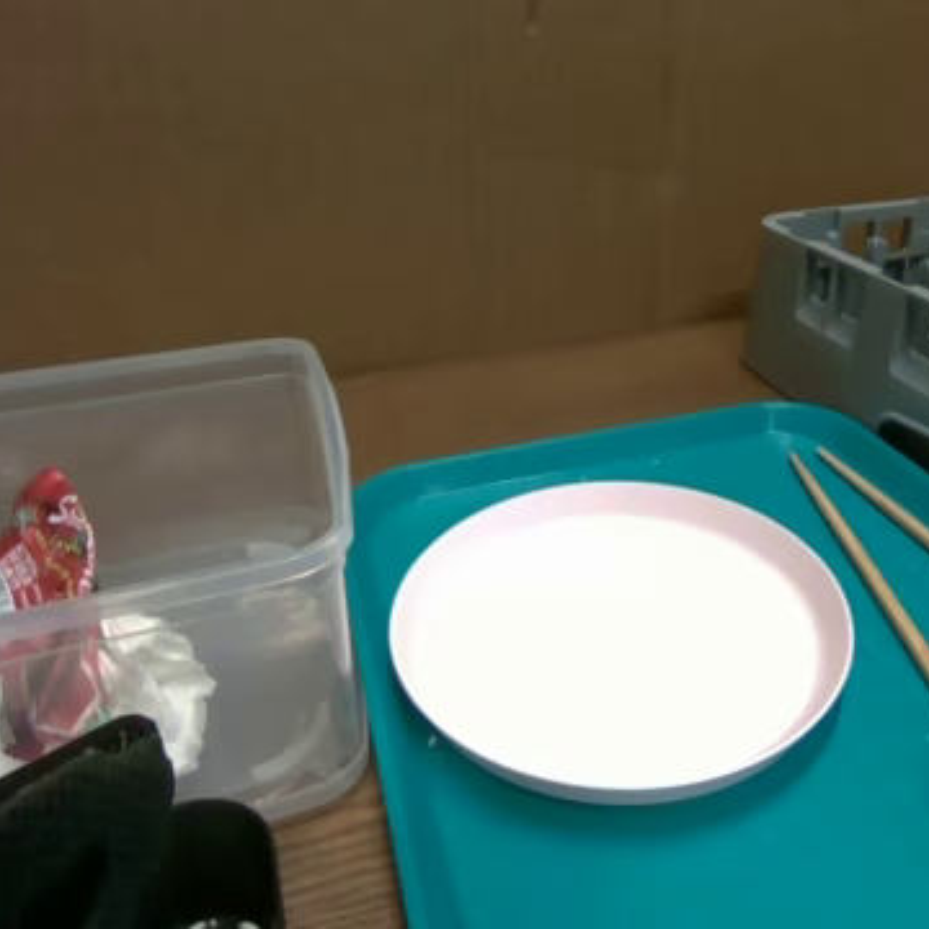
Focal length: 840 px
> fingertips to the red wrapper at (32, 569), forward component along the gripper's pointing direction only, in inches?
About 8.2 inches along the axis.
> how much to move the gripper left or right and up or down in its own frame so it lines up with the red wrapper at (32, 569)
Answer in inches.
Go 8.5 inches to the left and 4.4 inches down.
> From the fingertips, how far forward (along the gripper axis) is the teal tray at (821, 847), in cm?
Close to 12.0 centimetres.
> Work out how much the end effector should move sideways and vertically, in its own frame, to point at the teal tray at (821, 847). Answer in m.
Aligning the claw with the teal tray at (821, 847) in gripper coordinates takes 0.081 metres to the right and 0.160 metres down.
